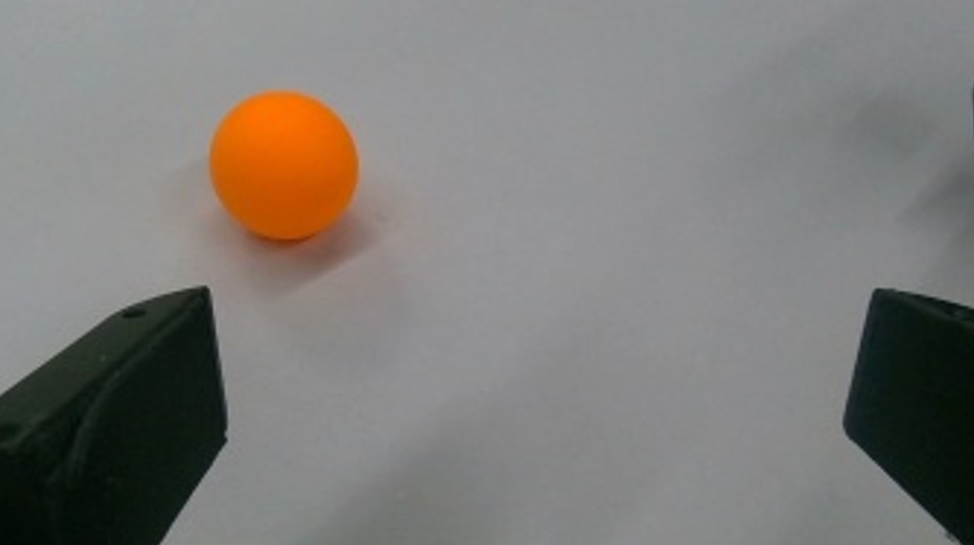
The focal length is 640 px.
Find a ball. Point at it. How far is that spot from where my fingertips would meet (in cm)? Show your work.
Where the fingertips would meet: at (523, 311), depth: about 11.2 cm
Ball: at (284, 164), depth: about 16.4 cm
Forward = object depth - fingertip depth = 16.4 - 11.2 = 5.2 cm
Right of the fingertips: about -5.7 cm
Down from the fingertips: about -3.7 cm
Distance = sqrt(forward^2 + right^2 + down^2) = sqrt(5.2^2 + (-5.7)^2 + (-3.7)^2) = 8.6 cm
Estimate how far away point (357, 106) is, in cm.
22.8
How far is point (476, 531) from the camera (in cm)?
14.6
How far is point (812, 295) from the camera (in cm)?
20.4
